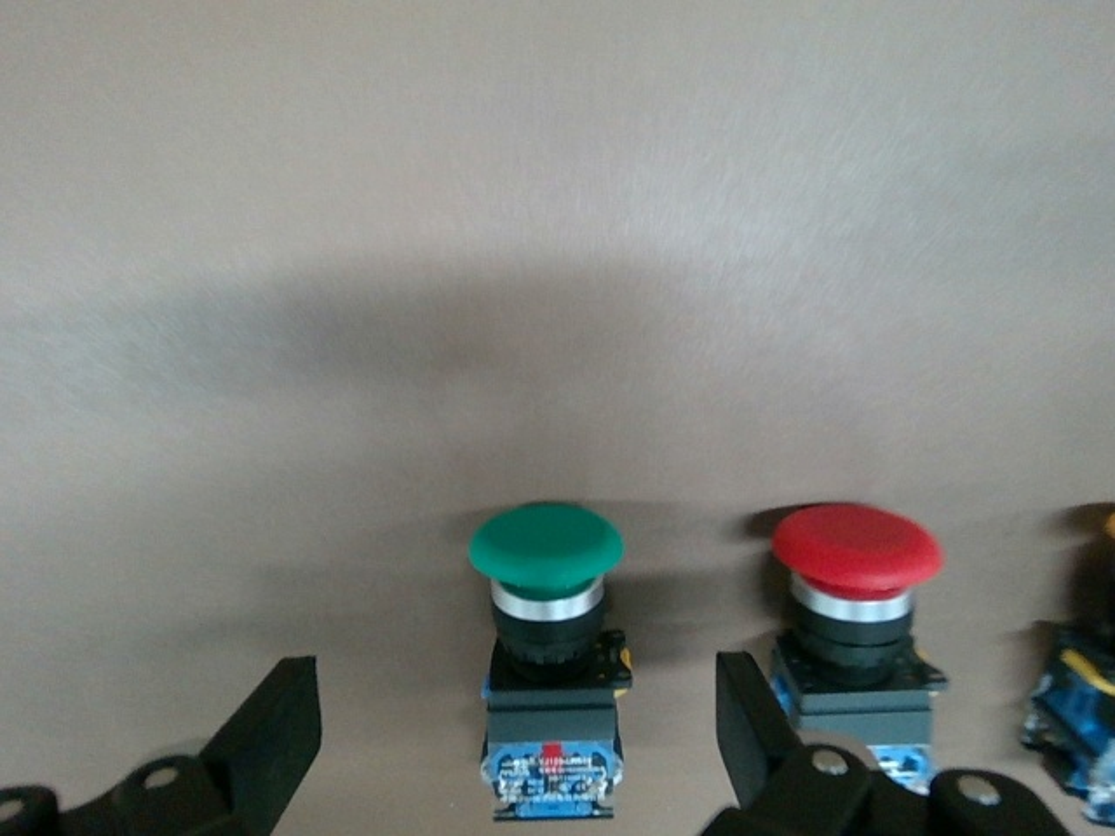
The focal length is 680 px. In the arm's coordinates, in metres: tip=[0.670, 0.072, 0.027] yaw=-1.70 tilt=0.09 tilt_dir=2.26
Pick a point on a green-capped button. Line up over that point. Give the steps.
Green-capped button: at (549, 653)
Where the gripper would land: (519, 654)
Gap right in the image ≈ 0.008 m
Gap up in the image ≈ 0.000 m
Image right, in the arm's axes = (cos(yaw), sin(yaw)) = (cos(-1.70), sin(-1.70)) = (-0.129, -0.992)
Image up, in the arm's axes = (-sin(yaw), cos(yaw)) = (0.992, -0.129)
Move = gap right × image right + gap up × image up = 0.008 × (-0.129, -0.992) + 0.000 × (0.992, -0.129) = (-0.001, -0.008) m
Target = tip + move = (0.670, 0.072) + (-0.001, -0.008) = (0.669, 0.064) m
Length of the move = √((-0.001)² + (-0.008)²) = 0.008 m
Lined up before the move (within 0.02 m)? 0.008 < 0.02, so yes
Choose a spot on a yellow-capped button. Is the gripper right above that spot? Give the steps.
Yellow-capped button: at (1084, 699)
Where the gripper would land: (519, 654)
Gap right in the image ≈ 0.146 m
Gap up in the image ≈ -0.016 m
Image right, in the arm's axes = (cos(yaw), sin(yaw)) = (cos(-1.70), sin(-1.70)) = (-0.129, -0.992)
Image up, in the arm's axes = (-sin(yaw), cos(yaw)) = (0.992, -0.129)
Move = gap right × image right + gap up × image up = 0.146 × (-0.129, -0.992) + (-0.016) × (0.992, -0.129) = (-0.035, -0.143) m
Target = tip + move = (0.670, 0.072) + (-0.035, -0.143) = (0.635, -0.071) m
Length of the move = √((-0.035)² + (-0.143)²) = 0.147 m
Lined up (within 0.02 m)? 0.147 ≥ 0.02, so no
